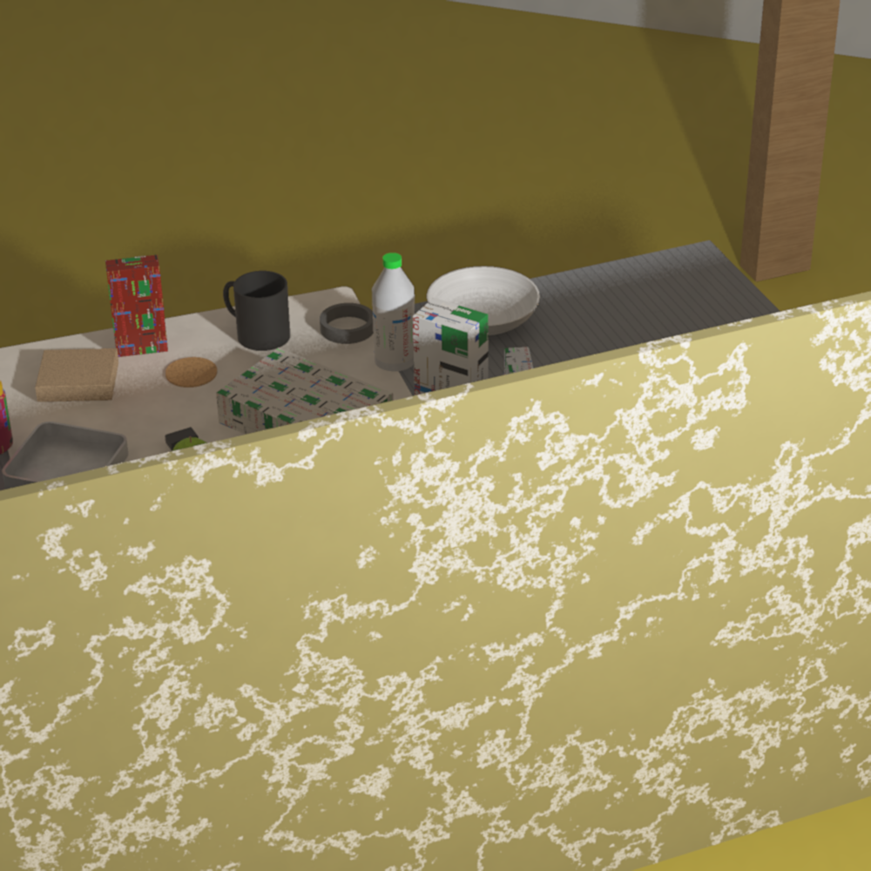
**Question:** So how far away from us is the box at 449,346 in this picture? Give it in m.
**Answer:** 3.2m

**Question:** Estimate, in the real 3D scene, the distance from the tray at 63,453 to the box at 449,346. Give it in m.
**Answer:** 0.6m

**Question:** Do you think the spot at pixel 734,260 or the spot at pixel 503,300 is closer to the camera?
**Answer:** The spot at pixel 503,300

**Question:** please estimate depth for the tray at 63,453
Give it in m.
**Answer:** 3.2m

